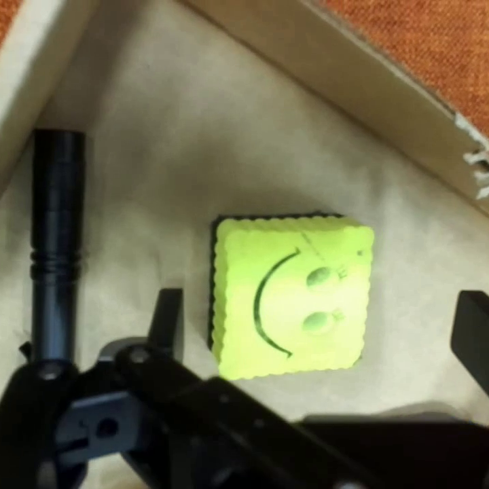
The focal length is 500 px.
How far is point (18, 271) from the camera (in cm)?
16.8
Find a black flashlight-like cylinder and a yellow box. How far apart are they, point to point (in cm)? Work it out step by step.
Black flashlight-like cylinder: at (56, 237), depth ≈ 15.4 cm
Yellow box: at (297, 298), depth ≈ 16.2 cm
Gap across the image ≈ 7.8 cm
Depth gap = 16.2 − 15.4 = 0.8 cm
Distance = √(gap across the image² + depth gap²) = √(7.8² + 0.8²) = 7.8 cm
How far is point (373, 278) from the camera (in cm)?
19.8
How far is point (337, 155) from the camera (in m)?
0.183
